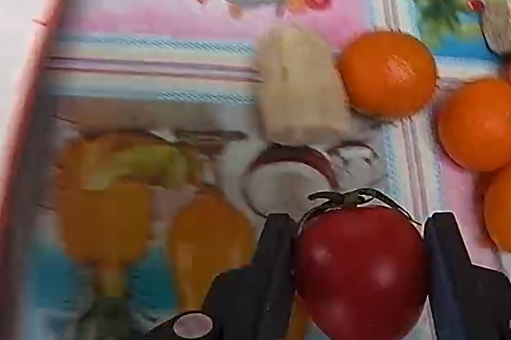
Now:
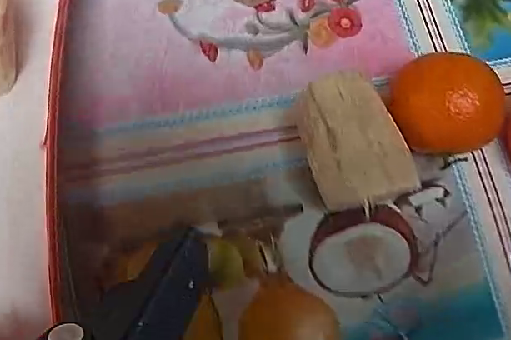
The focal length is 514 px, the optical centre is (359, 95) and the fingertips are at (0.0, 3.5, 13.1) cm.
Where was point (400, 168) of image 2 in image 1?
[334, 111]
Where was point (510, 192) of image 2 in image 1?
[431, 169]
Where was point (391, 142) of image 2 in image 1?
[331, 88]
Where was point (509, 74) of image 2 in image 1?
[451, 71]
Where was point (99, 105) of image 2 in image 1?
[95, 16]
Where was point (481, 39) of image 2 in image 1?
[433, 39]
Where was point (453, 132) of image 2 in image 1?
[386, 96]
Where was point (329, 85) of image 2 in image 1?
[290, 34]
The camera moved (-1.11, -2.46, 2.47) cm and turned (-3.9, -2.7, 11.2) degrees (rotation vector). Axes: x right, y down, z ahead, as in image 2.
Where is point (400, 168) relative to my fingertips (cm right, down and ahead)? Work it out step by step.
In image 1: (334, 111)
Lens distortion: small
Corrected for the turn = (334, 111) rotated by (3.9, 2.7, -11.2) degrees = (358, 78)
Parallax in y = 78 − 168 = -90 px
Pixels from centre = 78 − 95 = -17 px
Depth = (focal length × move down − pixels from centre × move ahead) ÷ parallax = (514 × (-2.46) − (-17) × 2.47) ÷ (-90) = (-1264.44 − (-41.99)) ÷ (-90) = -1222.45 ÷ (-90) = 13.6 cm
Right of the camera = (x − centre x) × depth ÷ focal length = (400 − 359) × 13.6 ÷ 514 = 1.1 cm
Down from the camera = (y − centre y) × depth ÷ focal length = (168 − 95) × 13.6 ÷ 514 = 1.9 cm
Offset = (right, down, depth) − fingertips = (1.1, 1.9, 13.6) − (0.0, 3.5, 13.1) = (1.1, -1.6, 0.5) cm
Between the fingers? maybe
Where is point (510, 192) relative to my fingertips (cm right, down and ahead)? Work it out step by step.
In image 1: (431, 169)
Lens distortion: small
Corrected for the turn = (431, 169) rotated by (3.9, 2.7, -11.2) degrees = (465, 117)
Parallax in y = 117 − 192 = -75 px
Pixels from centre = 117 − 95 = 22 px
Depth = (focal length × move down − pixels from centre × move ahead) ÷ parallax = (514 × (-2.46) − 22 × 2.47) ÷ (-75) = (-1264.44 − 54.34) ÷ (-75) = -1318.78 ÷ (-75) = 17.6 cm
Right of the camera ≈ 5.4 cm
Down from the camera ≈ 3.4 cm
Offset = (right, down, depth) − fingertips = (5.4, 3.4, 17.6) − (0.0, 3.5, 13.1) = (5.4, -0.1, 4.5) cm
Between the fingers? no
